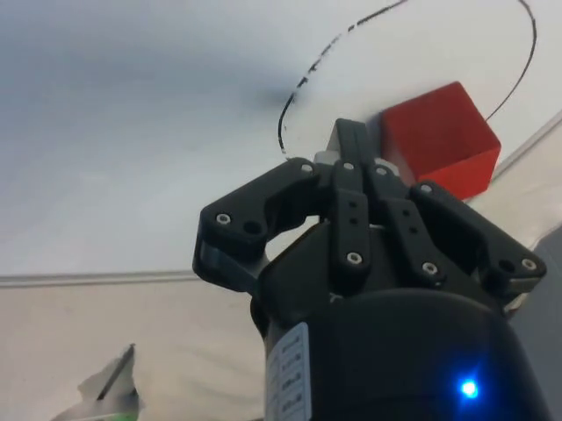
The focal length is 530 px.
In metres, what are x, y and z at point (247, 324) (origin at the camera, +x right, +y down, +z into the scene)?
(-0.038, 0.111, 0.570)

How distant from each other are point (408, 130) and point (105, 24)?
16.6 cm

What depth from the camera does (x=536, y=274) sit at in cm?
15.4

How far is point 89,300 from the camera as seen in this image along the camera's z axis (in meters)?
0.423

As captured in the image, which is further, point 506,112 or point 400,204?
point 506,112

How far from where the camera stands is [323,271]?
0.143 metres

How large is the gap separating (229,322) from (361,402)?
1.518 ft

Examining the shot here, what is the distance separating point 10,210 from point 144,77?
0.391ft

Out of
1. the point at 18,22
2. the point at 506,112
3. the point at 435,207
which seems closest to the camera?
the point at 435,207

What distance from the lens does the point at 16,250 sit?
0.331 meters

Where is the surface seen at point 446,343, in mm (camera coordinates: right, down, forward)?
(34, 25, 110)

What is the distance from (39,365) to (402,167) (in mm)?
395

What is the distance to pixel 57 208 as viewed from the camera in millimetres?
307

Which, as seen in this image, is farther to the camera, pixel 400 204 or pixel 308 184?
pixel 308 184

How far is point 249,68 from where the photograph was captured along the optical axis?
255mm

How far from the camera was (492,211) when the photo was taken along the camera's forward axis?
49.4 centimetres

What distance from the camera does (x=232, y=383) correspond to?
2.429ft
